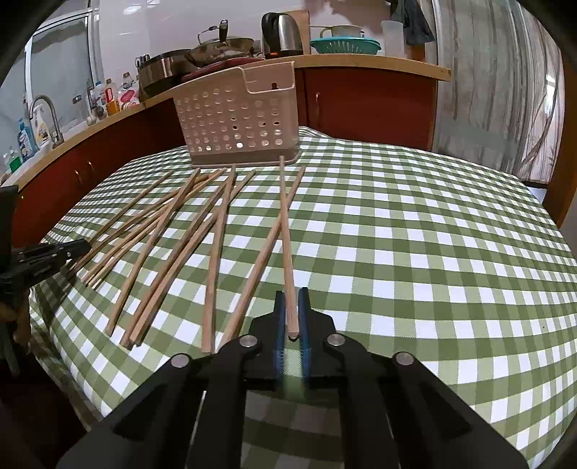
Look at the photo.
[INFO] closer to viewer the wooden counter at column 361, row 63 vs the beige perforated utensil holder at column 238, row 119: the beige perforated utensil holder
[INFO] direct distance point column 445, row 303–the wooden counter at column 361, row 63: 0.588 meters
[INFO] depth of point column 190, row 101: 0.250 meters
